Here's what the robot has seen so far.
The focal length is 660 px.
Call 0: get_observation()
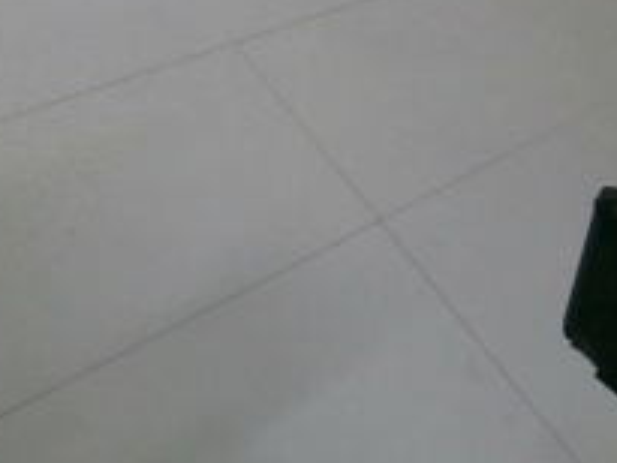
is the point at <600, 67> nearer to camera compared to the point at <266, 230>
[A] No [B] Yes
[A] No

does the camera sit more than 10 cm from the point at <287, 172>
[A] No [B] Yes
[B] Yes

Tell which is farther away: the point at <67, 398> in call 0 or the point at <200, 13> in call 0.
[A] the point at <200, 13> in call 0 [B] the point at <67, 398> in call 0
[A] the point at <200, 13> in call 0

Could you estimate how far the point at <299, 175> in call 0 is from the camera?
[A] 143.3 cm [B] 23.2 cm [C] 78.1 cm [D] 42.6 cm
[B] 23.2 cm

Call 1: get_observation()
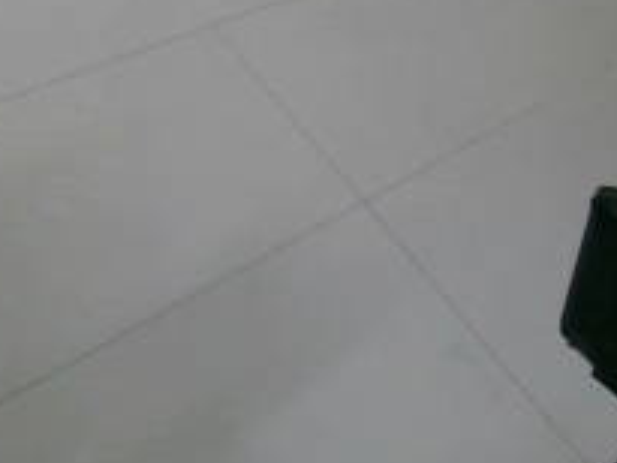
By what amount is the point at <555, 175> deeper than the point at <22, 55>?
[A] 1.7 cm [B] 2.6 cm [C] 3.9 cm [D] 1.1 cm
[C] 3.9 cm

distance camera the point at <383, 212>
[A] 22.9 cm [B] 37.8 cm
[A] 22.9 cm

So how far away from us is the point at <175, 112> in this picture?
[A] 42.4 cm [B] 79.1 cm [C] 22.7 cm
[C] 22.7 cm

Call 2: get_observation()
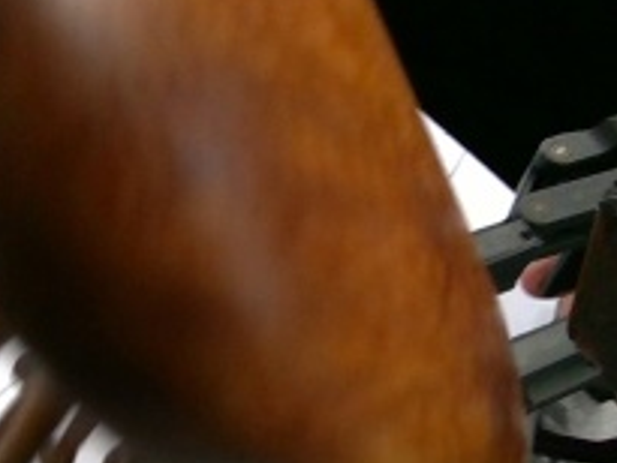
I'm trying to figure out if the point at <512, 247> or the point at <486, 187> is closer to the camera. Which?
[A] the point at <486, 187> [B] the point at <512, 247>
[B] the point at <512, 247>

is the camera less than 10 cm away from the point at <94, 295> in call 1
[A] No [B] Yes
[A] No

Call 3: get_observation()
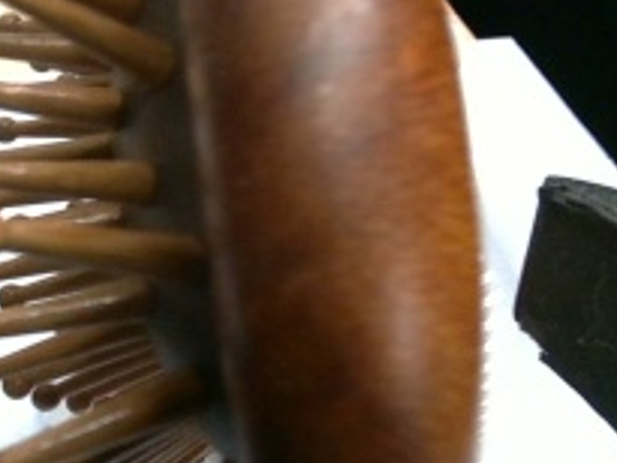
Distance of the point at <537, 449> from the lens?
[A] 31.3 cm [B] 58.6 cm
[A] 31.3 cm

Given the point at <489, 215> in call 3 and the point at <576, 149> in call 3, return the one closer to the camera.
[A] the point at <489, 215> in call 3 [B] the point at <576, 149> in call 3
[A] the point at <489, 215> in call 3

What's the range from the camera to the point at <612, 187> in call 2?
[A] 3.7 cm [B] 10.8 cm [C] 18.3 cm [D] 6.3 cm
[C] 18.3 cm

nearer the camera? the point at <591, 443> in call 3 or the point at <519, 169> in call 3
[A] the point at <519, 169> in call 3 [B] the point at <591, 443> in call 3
[B] the point at <591, 443> in call 3

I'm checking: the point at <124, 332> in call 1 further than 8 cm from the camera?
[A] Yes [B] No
[A] Yes

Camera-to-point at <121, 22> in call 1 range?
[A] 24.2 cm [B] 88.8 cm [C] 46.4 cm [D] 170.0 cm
[A] 24.2 cm

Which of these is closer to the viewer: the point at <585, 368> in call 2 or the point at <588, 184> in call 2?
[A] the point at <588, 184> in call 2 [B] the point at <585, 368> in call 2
[B] the point at <585, 368> in call 2

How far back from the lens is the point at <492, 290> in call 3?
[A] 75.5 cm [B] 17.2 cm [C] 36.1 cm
[C] 36.1 cm

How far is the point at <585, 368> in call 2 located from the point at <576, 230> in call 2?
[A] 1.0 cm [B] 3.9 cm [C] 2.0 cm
[B] 3.9 cm

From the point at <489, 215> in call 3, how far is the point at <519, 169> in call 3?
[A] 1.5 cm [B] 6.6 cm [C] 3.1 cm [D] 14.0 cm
[B] 6.6 cm

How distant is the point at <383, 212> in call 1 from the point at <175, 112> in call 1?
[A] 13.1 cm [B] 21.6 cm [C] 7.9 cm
[C] 7.9 cm

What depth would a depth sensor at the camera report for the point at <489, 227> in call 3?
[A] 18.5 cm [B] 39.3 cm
[B] 39.3 cm

